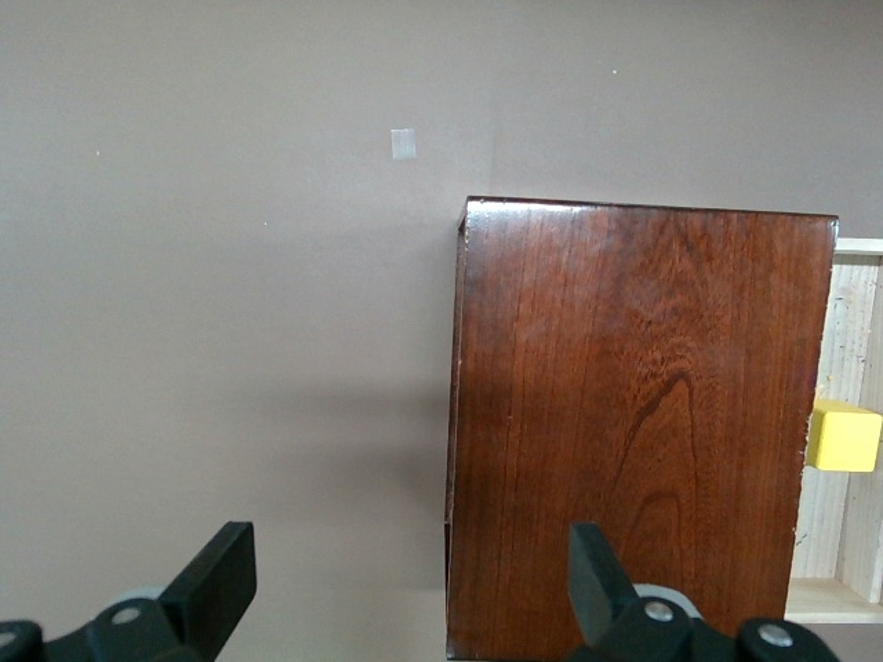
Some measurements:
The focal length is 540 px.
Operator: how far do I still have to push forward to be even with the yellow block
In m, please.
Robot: 0.259
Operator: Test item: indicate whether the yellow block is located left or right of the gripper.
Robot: right
